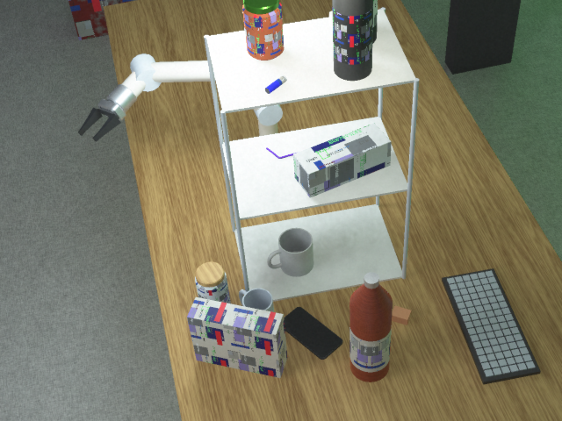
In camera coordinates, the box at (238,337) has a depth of 1.9 m.
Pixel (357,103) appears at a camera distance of 2.6 m.
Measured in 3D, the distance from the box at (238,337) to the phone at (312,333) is 0.2 m.
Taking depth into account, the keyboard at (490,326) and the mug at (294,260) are 0.5 m apart.
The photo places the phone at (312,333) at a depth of 2.1 m.
